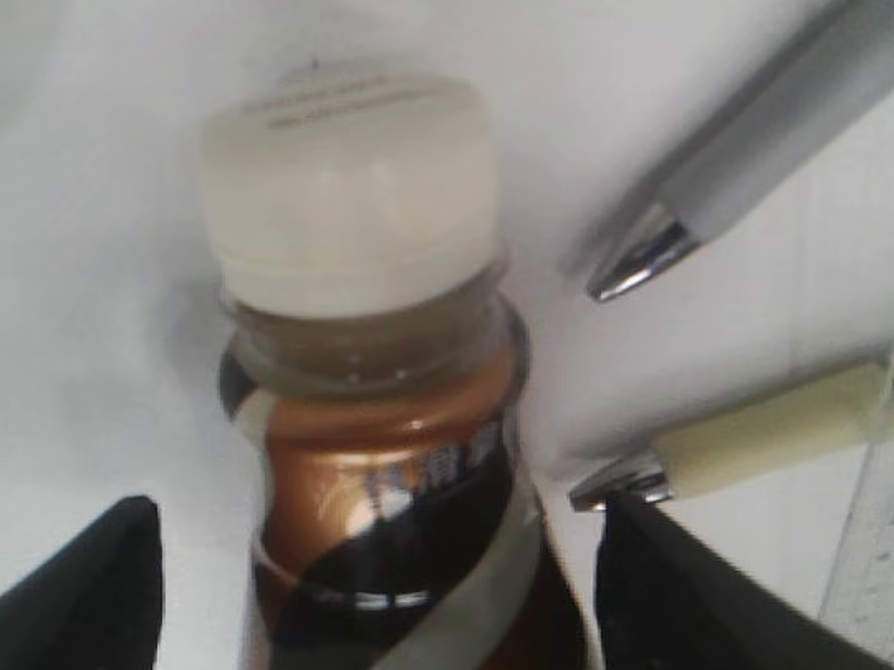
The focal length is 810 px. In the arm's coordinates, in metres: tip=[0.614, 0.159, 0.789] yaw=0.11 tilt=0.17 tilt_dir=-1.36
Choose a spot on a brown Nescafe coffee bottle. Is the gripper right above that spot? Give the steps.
Brown Nescafe coffee bottle: pixel (418, 639)
Spot straight below the gripper: (381, 555)
Gap right in the image ≈ 0.004 m
Gap up in the image ≈ 0.011 m, after correcting for the viewing angle (in raw pixels, the point is below the landing spot)
Image right, in the arm's axes = (cos(yaw), sin(yaw)) = (cos(0.11), sin(0.11)) = (0.994, 0.110)
Image up, in the arm's axes = (-sin(yaw), cos(yaw)) = (-0.110, 0.994)
Move = gap right × image right + gap up × image up = 0.004 × (0.994, 0.110) + 0.011 × (-0.110, 0.994) = (0.003, 0.011) m
New position = tip + move = (0.614, 0.159) + (0.003, 0.011) = (0.617, 0.170) m
Length of the move = √(0.003² + 0.011²) = 0.011 m
Lined up (within 0.02 m)? 0.011 < 0.02, so yes
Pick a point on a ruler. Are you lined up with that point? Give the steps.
Ruler: pixel (858, 598)
Spot straight below the gripper: (381, 555)
Gap right in the image ≈ 0.094 m
Gap up in the image ≈ -0.035 m
Image right, in the arm's axes = (cos(yaw), sin(yaw)) = (cos(0.11), sin(0.11)) = (0.994, 0.110)
Image up, in the arm's axes = (-sin(yaw), cos(yaw)) = (-0.110, 0.994)
Move = gap right × image right + gap up × image up = 0.094 × (0.994, 0.110) + (-0.035) × (-0.110, 0.994) = (0.097, -0.024) m
New position = tip + move = (0.614, 0.159) + (0.097, -0.024) = (0.711, 0.135) m
Length of the move = √(0.097² + (-0.024)²) = 0.100 m
Lined up (within 0.02 m)? 0.100 ≥ 0.02, so no
